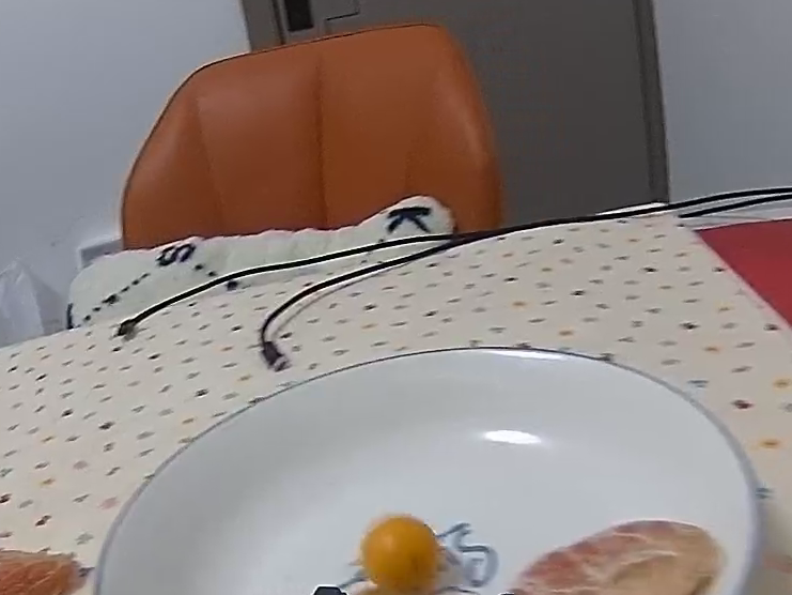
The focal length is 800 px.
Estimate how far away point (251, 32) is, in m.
1.54
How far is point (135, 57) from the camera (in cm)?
154.6
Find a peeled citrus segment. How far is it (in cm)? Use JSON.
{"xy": [17, 582], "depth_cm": 27.7}
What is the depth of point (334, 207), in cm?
92.9
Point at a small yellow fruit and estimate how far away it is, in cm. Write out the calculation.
Position in the image: (397, 553)
Endpoints: (361, 540), (440, 564)
Apparent span = sqrt((440 - 361)^2 + (564 - 540)^2) = 83 px
Real span: about 2.6 cm
Depth = focal length * real span / apparent span = 800 * 2.6 / 83 = 25.1 cm
